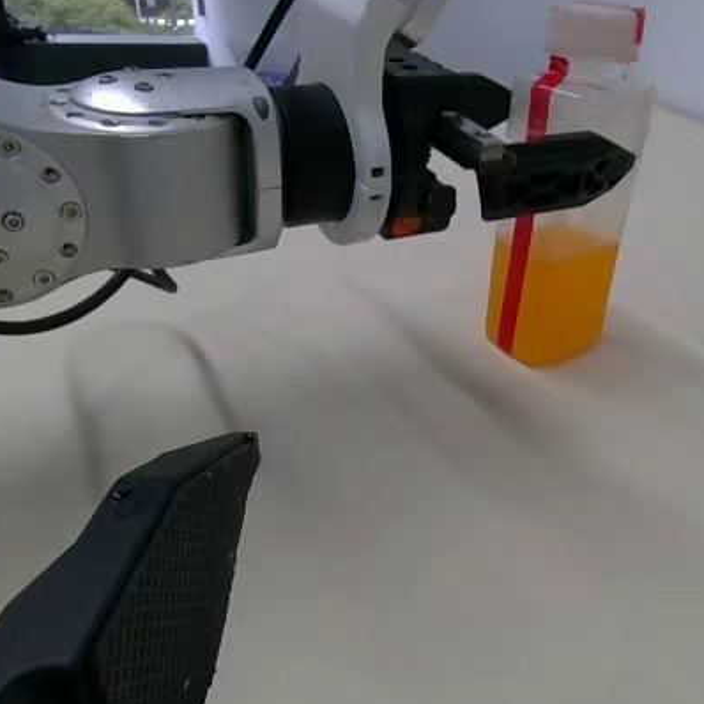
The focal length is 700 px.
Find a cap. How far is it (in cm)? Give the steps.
Position in the image: (586, 29)
Edges: (548, 26), (642, 36)
Apparent size = √((642 − 548)² + (36 − 26)²) = 95 px
Physical size ≈ 3.7 cm
Distance from the camera = focal length × physical size / apparent size = 700 × 3.7 / 95 = 27.3 cm
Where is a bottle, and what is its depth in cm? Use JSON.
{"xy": [556, 259], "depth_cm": 32.4}
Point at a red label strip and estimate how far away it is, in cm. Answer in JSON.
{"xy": [547, 85], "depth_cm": 27.5}
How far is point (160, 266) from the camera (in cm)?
22.8
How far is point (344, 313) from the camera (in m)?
0.40
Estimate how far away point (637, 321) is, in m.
0.41
